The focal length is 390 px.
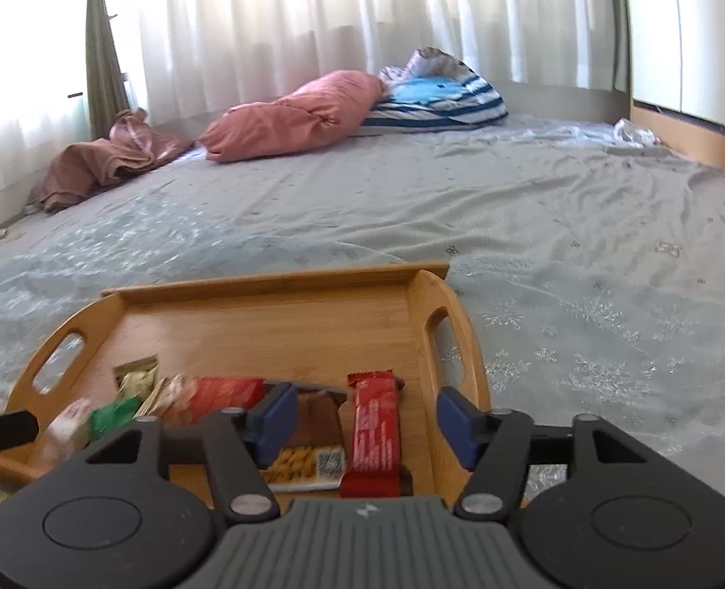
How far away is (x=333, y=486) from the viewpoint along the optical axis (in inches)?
7.53

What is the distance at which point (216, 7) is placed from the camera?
1.268 m

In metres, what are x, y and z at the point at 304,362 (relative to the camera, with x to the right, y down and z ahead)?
(-0.043, 0.050, 0.286)

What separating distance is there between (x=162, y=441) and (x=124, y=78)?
6.528ft

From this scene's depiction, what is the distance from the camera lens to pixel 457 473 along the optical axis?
16.9 cm

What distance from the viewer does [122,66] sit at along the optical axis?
54.26 inches

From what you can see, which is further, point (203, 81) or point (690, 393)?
point (203, 81)

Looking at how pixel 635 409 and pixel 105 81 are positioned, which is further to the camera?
pixel 105 81

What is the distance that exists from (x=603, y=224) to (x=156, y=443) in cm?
54.9

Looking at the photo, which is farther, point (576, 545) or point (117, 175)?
point (117, 175)

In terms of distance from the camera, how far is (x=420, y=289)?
1.102 ft

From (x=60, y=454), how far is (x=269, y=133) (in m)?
0.972

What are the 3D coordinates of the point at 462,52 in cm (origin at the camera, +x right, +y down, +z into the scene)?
(39.3, -96.0, 132.5)

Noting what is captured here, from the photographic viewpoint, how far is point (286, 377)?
274 millimetres

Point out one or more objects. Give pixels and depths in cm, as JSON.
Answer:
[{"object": "brown nut bar", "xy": [315, 457], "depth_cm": 20.3}]

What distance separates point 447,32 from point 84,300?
1520 mm

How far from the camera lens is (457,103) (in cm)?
110.4

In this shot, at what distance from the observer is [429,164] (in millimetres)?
786
